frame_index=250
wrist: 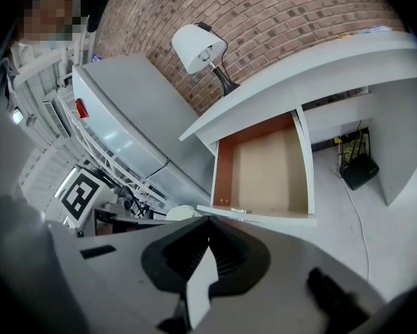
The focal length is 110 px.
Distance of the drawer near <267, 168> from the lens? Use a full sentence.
Seen from the camera, the drawer near <267, 168> lies at a depth of 13.3 inches.

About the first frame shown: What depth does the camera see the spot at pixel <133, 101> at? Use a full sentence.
The estimated depth of the spot at pixel <133, 101> from the camera is 18.5 inches.

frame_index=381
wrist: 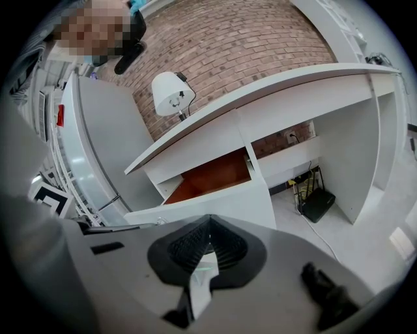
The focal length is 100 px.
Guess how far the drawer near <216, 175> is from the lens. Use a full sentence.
Relative to the camera, the drawer near <216, 175> sits at a depth of 14.6 inches.

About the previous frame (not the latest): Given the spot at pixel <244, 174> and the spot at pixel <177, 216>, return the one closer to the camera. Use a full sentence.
Of the spot at pixel <244, 174> and the spot at pixel <177, 216>, nearest the camera position is the spot at pixel <244, 174>.

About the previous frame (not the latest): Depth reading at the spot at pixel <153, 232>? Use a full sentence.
The distance between the lens and the spot at pixel <153, 232> is 2.6 inches.

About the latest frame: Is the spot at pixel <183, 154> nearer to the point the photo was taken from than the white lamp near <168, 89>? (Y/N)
Y.

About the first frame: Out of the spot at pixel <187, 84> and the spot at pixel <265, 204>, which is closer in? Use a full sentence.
Between the spot at pixel <265, 204> and the spot at pixel <187, 84>, the nearer to the camera turns out to be the spot at pixel <265, 204>.

